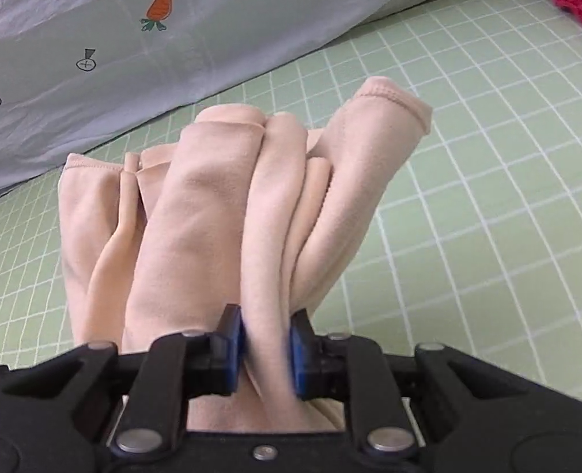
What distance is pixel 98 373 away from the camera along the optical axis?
75 millimetres

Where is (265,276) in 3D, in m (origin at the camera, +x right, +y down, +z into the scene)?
(-0.007, 0.012, 0.124)

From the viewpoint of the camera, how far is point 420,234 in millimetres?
328

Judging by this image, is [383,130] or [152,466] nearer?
[152,466]

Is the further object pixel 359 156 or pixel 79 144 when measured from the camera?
pixel 79 144

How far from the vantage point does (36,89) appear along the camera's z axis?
0.525 meters

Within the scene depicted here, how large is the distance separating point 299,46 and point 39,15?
34.5cm

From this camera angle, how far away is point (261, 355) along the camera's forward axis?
0.382 ft

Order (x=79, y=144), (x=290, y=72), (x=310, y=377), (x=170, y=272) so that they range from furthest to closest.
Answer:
(x=79, y=144) > (x=290, y=72) > (x=170, y=272) > (x=310, y=377)

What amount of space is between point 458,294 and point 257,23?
40.6 cm

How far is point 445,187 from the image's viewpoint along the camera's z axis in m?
0.343

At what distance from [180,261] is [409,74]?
1.314 ft

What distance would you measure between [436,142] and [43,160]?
608 millimetres

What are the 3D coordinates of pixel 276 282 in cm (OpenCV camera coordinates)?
(-0.4, 1.3, 12.4)

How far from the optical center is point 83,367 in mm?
77

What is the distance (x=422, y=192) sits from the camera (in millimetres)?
350

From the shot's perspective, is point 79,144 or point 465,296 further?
point 79,144

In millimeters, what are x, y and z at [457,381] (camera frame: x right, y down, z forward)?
(32, 28, 74)

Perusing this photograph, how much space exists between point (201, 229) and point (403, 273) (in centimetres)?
21.7

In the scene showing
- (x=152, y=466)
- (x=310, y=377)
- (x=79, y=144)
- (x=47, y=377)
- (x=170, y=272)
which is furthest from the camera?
(x=79, y=144)

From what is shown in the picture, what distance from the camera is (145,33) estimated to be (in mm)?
479

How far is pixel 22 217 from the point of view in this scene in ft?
1.999

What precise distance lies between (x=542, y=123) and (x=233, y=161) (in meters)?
0.329
